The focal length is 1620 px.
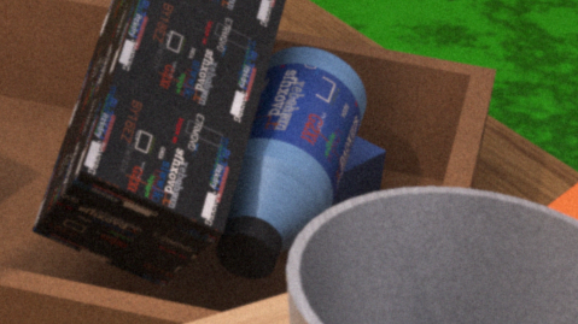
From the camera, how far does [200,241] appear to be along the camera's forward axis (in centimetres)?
75.5

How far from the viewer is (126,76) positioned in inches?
29.83

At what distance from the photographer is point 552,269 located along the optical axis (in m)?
0.42

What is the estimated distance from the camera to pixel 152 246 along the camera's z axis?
0.77 meters

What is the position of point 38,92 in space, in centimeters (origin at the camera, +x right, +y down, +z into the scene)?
(-15.3, -4.3, 98.9)

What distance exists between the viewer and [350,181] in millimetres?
901

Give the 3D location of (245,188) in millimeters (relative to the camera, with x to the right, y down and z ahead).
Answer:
(-21, 13, 790)

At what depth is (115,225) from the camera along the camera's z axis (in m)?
0.76

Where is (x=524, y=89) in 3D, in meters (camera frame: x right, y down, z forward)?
(0.391, -0.120, 2.695)

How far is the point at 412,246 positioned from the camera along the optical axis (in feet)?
1.41

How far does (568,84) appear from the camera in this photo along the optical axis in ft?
8.95

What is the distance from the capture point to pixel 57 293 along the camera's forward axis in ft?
2.29
